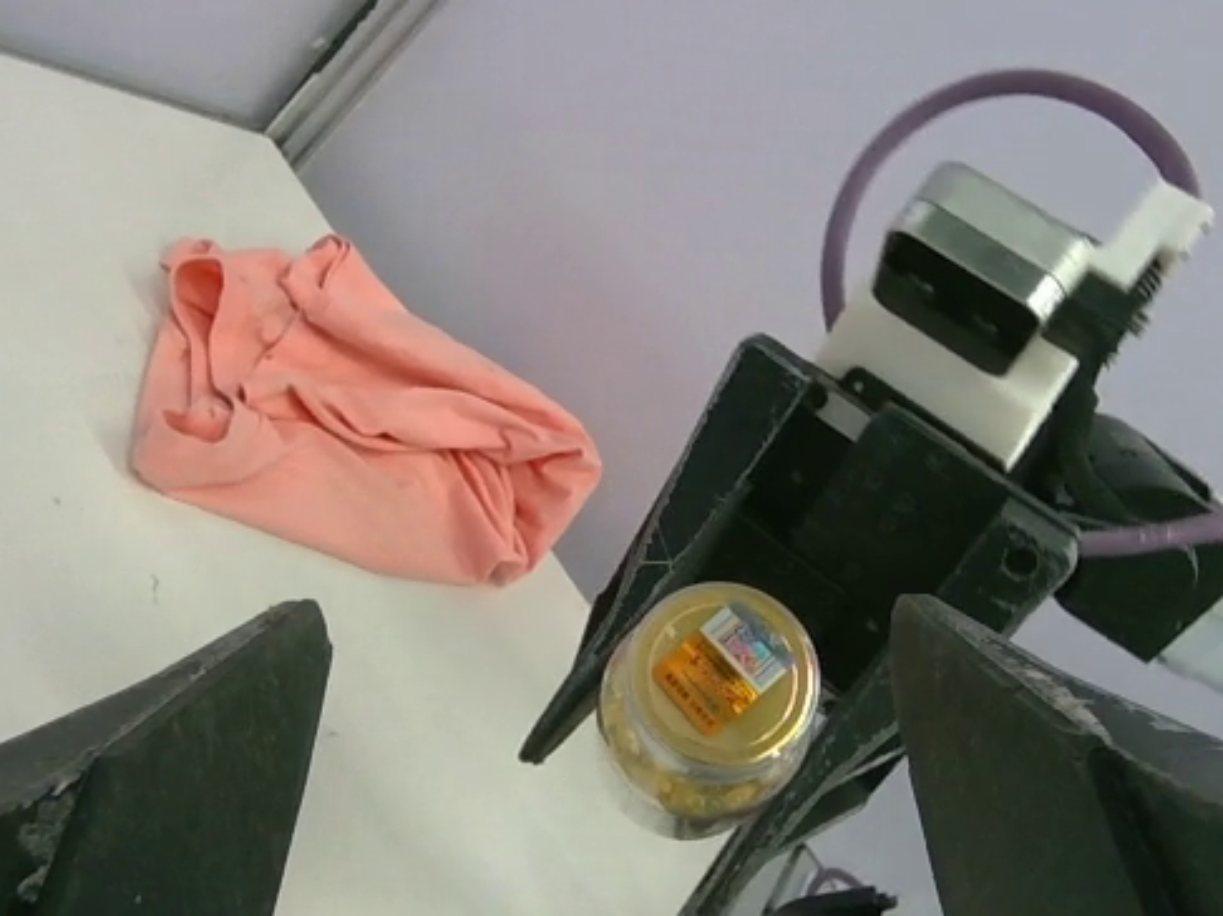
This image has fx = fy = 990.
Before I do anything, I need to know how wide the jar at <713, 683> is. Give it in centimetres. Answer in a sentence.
I'd estimate 4.8 centimetres.
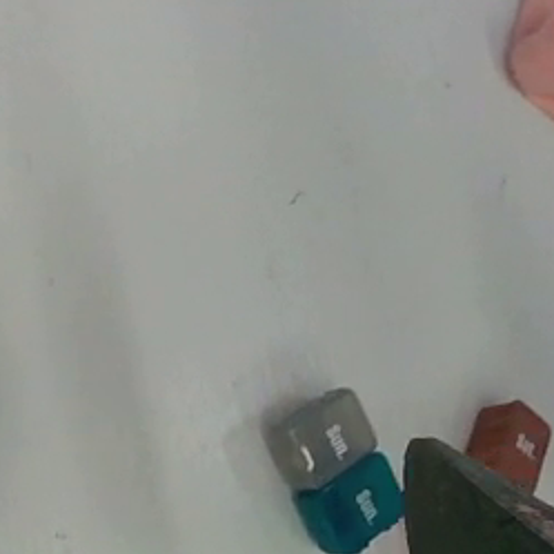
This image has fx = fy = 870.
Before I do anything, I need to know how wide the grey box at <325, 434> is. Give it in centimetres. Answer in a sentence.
I'd estimate 4.0 centimetres.
